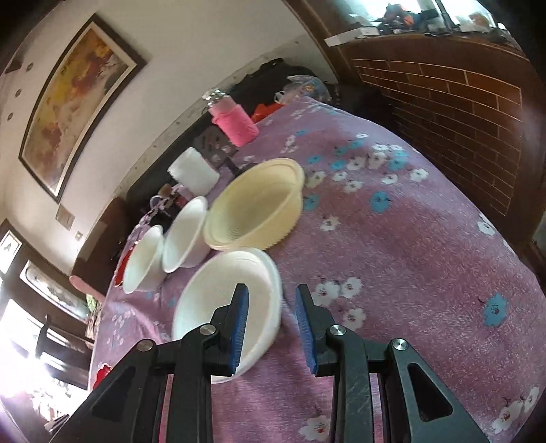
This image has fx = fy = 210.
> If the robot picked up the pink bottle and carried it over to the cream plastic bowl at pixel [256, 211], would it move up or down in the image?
down
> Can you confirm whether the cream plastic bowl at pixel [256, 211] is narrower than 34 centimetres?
Yep.
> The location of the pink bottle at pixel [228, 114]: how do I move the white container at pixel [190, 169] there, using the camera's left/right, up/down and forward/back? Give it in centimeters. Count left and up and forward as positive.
[-7.5, 16.2, 3.0]
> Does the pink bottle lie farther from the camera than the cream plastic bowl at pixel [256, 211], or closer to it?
farther
